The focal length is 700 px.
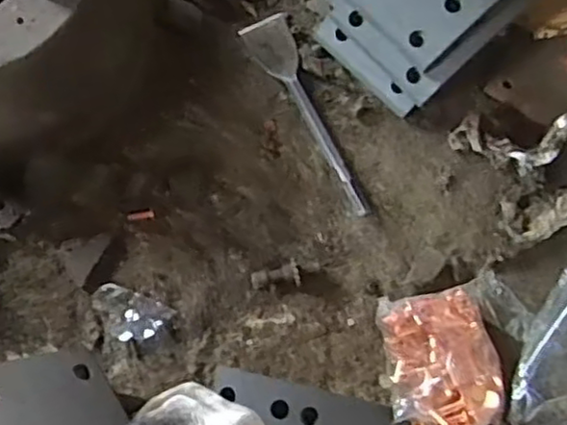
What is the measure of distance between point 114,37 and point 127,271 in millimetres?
223

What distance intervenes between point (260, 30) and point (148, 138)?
0.169 meters

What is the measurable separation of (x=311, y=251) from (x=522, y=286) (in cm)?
20.9

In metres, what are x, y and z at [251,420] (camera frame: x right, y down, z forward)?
(-0.022, 0.147, 0.494)

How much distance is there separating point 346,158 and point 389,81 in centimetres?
8.8

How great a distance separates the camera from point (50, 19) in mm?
590

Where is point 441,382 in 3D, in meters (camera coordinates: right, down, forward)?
(0.142, 0.153, 0.638)

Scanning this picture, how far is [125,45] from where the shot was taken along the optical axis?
67.1cm

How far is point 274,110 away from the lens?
731 mm

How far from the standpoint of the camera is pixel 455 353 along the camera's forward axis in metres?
0.647

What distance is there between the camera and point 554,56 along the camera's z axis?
72.9 cm

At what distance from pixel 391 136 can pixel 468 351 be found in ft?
0.759

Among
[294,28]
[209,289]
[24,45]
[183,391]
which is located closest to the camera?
[183,391]

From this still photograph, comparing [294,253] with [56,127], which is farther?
[294,253]

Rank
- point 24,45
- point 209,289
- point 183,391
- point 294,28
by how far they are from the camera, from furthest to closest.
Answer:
point 294,28 → point 209,289 → point 24,45 → point 183,391

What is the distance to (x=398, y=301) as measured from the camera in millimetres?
675

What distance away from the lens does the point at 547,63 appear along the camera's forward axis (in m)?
0.730

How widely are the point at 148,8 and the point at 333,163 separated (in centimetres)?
25.5

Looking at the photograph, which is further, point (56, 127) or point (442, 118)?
point (442, 118)

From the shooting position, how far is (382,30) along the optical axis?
0.686 metres

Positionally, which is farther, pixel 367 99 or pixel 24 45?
pixel 367 99

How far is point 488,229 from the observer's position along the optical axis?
0.707m

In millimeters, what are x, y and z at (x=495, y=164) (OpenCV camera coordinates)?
(210, -47, 703)
